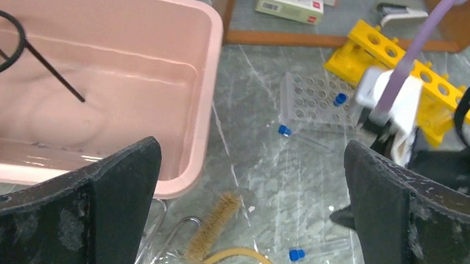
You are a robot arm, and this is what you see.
Prompt: Relative to the blue cap at pixel column 297, row 253, which way, right or left in the camera view, is the gripper's sideways misalignment?
Response: left

Prompt: For the shortest reach from an image edge to the yellow tube rack at pixel column 373, row 45, should the arm enter from the right or left edge?
Response: right

Prompt: Seen from the camera, to align the gripper with the blue cap at pixel column 297, row 253, should I move the blue cap at pixel column 297, row 253 right or left?
Response: left

Prompt: If someone accidentally deleted half the image and the part of the pink bin at pixel column 128, row 39 survived, which half went, right or left?
Response: right

